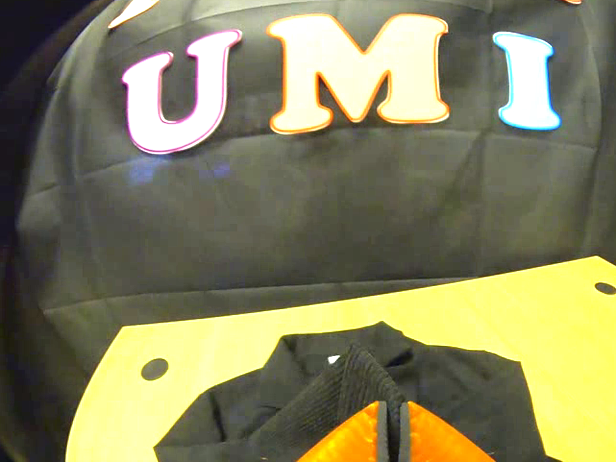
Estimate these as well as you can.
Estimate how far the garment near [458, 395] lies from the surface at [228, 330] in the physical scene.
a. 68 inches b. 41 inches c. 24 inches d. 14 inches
d
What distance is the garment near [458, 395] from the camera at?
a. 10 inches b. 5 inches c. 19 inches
a
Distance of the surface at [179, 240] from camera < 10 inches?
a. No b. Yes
a
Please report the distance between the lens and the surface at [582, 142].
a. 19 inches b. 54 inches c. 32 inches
a
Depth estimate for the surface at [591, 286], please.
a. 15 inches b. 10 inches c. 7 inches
a
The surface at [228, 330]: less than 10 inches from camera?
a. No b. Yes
a
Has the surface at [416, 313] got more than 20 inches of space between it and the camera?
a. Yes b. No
b
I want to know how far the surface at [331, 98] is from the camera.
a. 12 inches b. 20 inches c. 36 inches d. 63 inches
b
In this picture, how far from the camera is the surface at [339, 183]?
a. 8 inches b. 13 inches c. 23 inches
c
